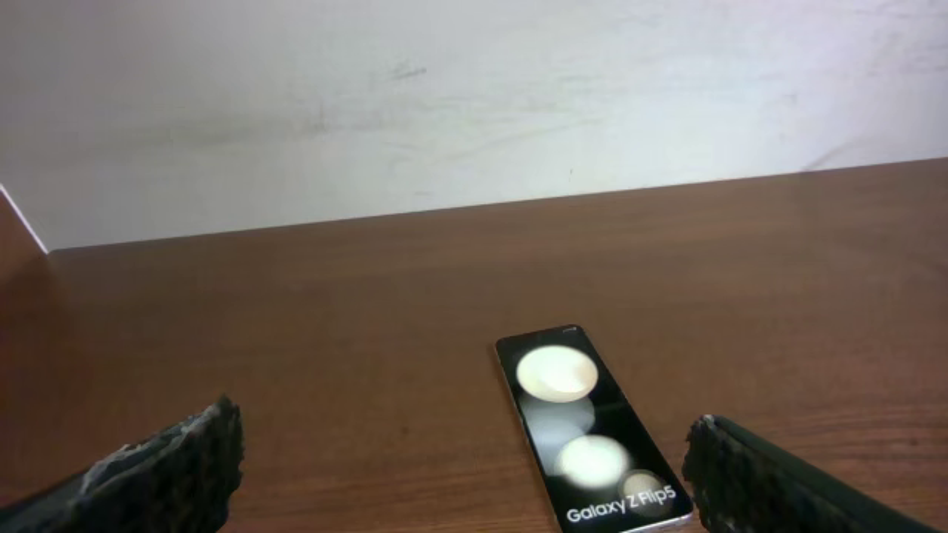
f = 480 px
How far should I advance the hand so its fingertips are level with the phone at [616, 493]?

Around 10.9 cm forward.

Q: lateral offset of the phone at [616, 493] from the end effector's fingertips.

From here, 7.7 cm to the right.

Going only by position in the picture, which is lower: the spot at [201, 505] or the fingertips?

The spot at [201, 505] is lower in the picture.

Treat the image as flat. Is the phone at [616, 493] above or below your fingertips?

The phone at [616, 493] appears below the fingertips in the image.

